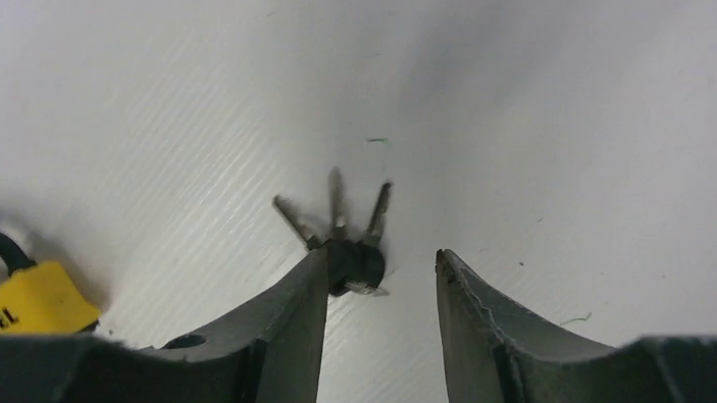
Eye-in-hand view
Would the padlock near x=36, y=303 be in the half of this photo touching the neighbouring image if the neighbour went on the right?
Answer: No
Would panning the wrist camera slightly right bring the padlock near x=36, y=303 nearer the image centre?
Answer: No
